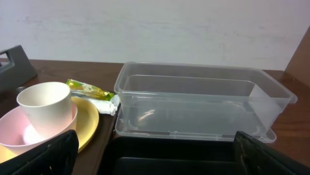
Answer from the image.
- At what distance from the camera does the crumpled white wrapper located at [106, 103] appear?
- 13.6 inches.
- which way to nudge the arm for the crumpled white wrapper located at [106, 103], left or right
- Left.
